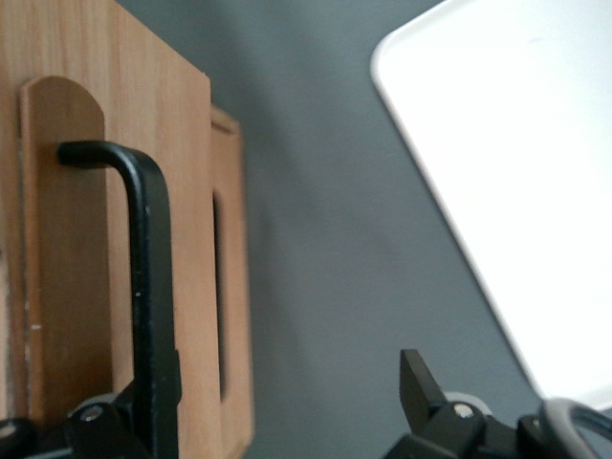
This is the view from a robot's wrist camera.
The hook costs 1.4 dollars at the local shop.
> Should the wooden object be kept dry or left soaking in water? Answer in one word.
Dry
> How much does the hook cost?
1.4 dollars
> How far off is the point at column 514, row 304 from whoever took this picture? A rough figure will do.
The distance from the camera to the point at column 514, row 304 is 34 centimetres.
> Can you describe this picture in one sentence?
A close-up view shows a light wooden object with a black bar handle on the left, a white object with rounded corners on the right, a plain grey surface, and black gripper parts along the bottom edge.
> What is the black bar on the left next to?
It is next to the light wooden object.
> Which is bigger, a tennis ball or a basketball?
A basketball is bigger than a tennis ball.
